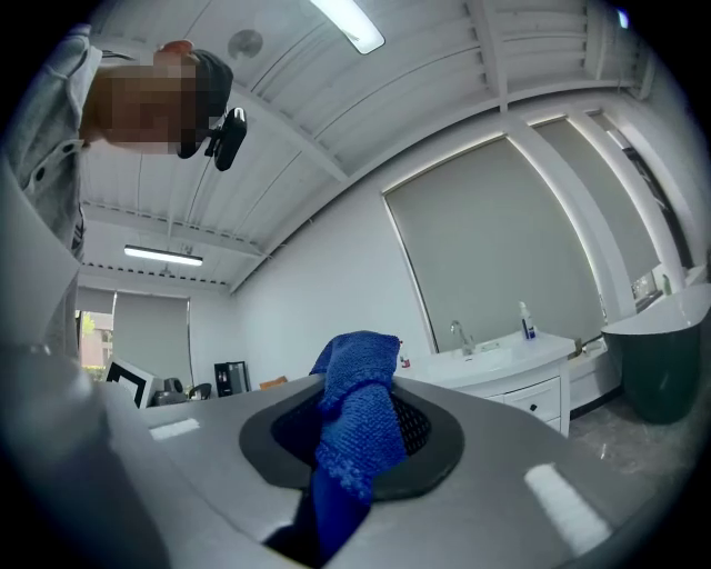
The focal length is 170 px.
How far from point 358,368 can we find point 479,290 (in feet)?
4.829

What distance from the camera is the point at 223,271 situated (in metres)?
3.002

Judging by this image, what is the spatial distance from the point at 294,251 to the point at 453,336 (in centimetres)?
221.0

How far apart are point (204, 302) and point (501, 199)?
16.677 ft

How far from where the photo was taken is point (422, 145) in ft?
4.668

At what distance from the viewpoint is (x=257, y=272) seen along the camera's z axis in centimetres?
297.3

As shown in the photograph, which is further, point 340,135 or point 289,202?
point 289,202

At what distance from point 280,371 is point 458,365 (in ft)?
7.857

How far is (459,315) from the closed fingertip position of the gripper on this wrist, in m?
1.435

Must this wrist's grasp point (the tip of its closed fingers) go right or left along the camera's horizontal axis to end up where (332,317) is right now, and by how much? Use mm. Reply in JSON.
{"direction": "left", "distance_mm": 255}

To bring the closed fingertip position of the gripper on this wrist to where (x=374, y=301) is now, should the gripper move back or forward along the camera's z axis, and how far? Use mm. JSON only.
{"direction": "forward", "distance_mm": 1432}

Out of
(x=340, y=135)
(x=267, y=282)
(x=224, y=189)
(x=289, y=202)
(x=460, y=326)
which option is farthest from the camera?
(x=267, y=282)

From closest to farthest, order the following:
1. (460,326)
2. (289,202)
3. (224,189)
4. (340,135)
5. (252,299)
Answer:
(460,326) → (340,135) → (224,189) → (289,202) → (252,299)

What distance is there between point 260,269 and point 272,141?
224.8 cm

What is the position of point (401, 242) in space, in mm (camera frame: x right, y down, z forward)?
(433, -437, 1564)

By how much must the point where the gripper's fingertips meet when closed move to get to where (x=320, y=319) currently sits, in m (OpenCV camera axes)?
(-0.412, 0.312, 1.789)

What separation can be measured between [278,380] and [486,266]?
2.697 metres

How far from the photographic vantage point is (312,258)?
2086 mm

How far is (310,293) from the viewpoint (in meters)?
2.040

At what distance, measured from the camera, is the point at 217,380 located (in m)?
2.499

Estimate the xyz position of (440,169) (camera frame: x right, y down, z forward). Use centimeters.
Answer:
(86.9, -123.3, 142.7)

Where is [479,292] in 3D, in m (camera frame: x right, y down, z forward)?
(0.987, 0.039, 1.179)

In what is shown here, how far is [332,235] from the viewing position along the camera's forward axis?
6.339 ft

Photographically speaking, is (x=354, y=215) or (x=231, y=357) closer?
(x=354, y=215)

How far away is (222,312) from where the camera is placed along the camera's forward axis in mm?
3204

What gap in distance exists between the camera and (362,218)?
1721mm

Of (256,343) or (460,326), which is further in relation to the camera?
(256,343)
